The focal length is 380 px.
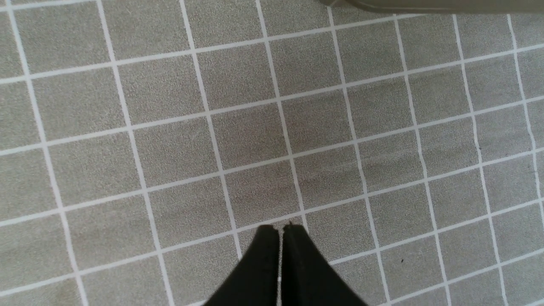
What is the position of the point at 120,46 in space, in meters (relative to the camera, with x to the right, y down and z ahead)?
(-0.092, -0.067, 0.232)

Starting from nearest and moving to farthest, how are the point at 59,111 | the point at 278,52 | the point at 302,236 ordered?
the point at 302,236 → the point at 59,111 → the point at 278,52

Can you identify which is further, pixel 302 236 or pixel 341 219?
pixel 341 219

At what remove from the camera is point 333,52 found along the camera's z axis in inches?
10.33

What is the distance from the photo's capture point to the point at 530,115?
301mm

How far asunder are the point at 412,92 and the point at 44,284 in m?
0.267

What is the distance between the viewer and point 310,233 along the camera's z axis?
259 millimetres

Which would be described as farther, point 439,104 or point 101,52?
point 439,104

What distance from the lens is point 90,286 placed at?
8.97 inches

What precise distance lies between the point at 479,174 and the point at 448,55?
3.62 inches

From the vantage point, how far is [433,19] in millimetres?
279

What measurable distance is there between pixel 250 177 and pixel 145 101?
0.080 m

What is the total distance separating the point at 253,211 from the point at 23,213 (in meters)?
0.133

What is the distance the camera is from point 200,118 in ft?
0.795

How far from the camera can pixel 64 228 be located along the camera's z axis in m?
0.225

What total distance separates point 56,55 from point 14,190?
0.081 metres

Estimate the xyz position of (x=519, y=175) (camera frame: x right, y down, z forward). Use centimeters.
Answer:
(19.0, 1.3, 29.8)

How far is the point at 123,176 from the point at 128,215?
0.024 m

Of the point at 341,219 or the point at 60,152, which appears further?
the point at 341,219

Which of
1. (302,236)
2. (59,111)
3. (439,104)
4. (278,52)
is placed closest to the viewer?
(302,236)

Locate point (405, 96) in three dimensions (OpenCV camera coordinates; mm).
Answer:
(94, -44, 275)

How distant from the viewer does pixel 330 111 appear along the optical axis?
0.859 feet

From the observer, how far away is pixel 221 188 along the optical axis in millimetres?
245
